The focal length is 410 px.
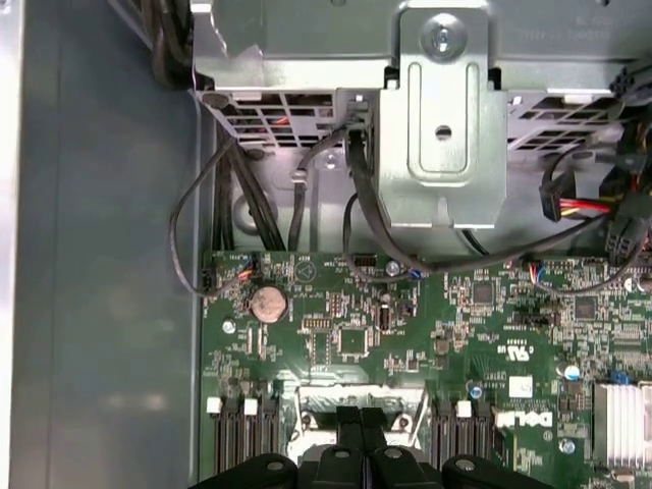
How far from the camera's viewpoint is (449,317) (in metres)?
0.23

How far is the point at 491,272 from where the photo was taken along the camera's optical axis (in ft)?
0.76

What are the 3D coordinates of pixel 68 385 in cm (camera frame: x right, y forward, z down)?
(-7.8, 12.2, 4.1)

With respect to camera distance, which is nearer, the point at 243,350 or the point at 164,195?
the point at 164,195

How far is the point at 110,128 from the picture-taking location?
0.14 metres

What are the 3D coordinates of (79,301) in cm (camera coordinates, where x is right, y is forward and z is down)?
(-7.7, 12.7, 1.6)

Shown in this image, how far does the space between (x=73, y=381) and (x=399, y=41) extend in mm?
164

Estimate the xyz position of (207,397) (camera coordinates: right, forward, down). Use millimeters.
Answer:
(-68, 235, 86)

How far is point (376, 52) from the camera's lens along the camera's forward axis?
0.15 metres

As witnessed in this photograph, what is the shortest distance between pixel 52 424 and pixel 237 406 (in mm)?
115

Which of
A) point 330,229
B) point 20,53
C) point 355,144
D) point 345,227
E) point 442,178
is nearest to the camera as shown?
point 20,53

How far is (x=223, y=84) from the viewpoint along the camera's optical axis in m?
0.16

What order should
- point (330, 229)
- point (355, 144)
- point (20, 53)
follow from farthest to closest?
point (330, 229), point (355, 144), point (20, 53)

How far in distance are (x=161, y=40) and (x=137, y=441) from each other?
0.16 metres

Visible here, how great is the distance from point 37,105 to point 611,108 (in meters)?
0.20

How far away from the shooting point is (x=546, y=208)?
0.20m

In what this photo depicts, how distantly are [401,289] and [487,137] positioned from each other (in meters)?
0.11

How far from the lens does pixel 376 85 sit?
0.16 m

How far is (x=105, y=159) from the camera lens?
0.459ft

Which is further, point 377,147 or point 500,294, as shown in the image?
point 500,294

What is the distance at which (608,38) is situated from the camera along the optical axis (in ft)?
0.50

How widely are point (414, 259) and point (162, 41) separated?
0.463 feet

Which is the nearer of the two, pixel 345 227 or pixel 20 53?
pixel 20 53
